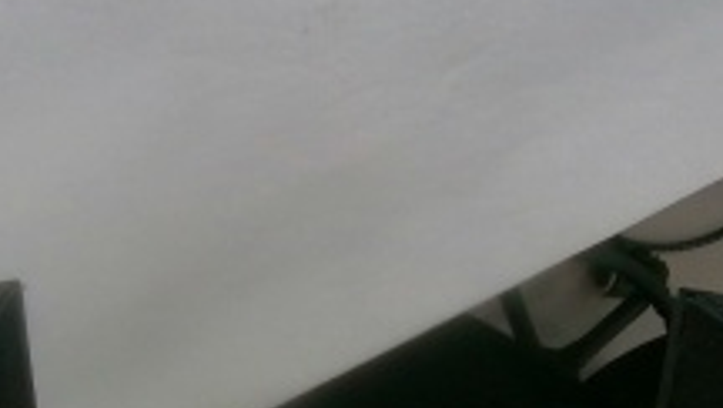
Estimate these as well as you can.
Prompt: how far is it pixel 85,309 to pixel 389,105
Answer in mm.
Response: 87

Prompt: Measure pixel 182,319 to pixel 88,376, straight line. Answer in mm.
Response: 27

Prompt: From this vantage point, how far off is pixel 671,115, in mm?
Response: 184

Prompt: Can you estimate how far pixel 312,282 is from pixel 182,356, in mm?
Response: 37

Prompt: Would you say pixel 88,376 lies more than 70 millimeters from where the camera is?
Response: yes

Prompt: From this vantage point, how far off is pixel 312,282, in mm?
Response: 175

